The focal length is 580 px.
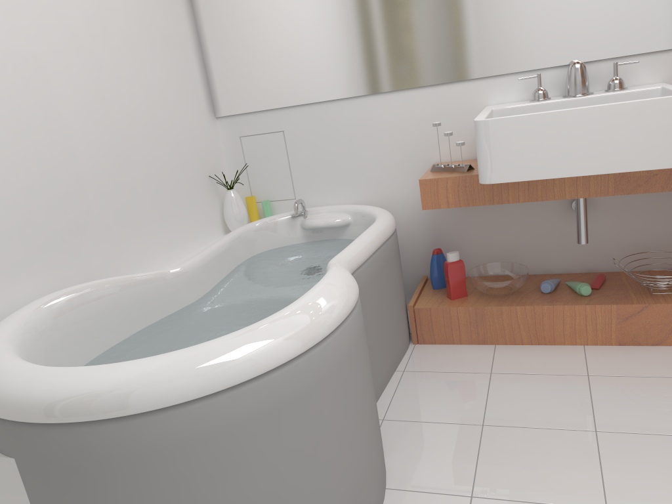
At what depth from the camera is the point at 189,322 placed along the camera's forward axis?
194cm

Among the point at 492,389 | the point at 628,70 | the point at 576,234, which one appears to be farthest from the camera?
the point at 576,234

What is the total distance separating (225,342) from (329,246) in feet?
4.66

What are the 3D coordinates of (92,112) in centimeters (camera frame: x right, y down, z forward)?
(-87, -50, 207)

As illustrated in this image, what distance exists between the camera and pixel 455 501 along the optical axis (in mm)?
1565

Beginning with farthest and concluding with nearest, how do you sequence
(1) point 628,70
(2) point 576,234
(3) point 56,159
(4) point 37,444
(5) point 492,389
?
(2) point 576,234 → (1) point 628,70 → (5) point 492,389 → (3) point 56,159 → (4) point 37,444

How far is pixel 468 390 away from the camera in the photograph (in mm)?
2078

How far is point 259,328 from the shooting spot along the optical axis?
1.23 metres

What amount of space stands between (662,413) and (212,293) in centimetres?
156

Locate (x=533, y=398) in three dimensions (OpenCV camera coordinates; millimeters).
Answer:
(671, 495, 1972)

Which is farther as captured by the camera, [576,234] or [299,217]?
[299,217]

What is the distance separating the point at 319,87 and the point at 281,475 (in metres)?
1.85

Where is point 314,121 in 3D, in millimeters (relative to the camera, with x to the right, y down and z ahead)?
(-102, -606, 2695)

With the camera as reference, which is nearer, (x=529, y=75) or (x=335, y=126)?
(x=529, y=75)

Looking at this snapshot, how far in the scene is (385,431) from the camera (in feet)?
6.30

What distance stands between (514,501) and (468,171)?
1.21 m

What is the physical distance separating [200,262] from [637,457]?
1.57 m

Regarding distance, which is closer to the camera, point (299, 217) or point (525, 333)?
point (525, 333)

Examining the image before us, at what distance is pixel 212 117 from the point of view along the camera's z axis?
9.22 feet

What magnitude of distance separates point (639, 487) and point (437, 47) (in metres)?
1.76

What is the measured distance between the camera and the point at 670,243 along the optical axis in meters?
2.38

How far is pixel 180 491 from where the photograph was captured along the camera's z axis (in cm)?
116

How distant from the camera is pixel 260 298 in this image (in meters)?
2.06
